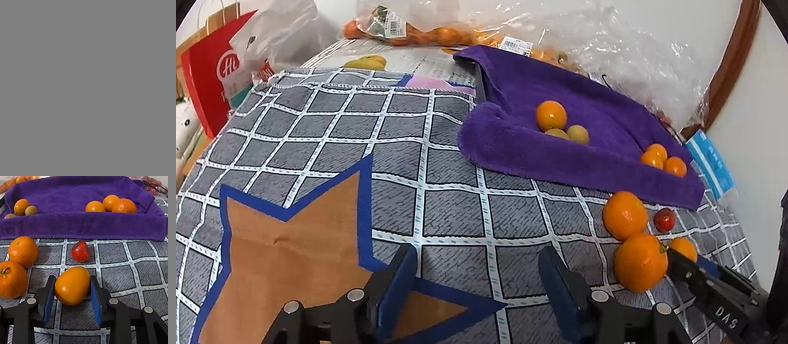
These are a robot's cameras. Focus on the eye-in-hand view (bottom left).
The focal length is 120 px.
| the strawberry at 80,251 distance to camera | 13.1 cm |
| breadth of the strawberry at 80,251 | 2.2 cm |
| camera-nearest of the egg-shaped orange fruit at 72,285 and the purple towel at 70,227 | the egg-shaped orange fruit |
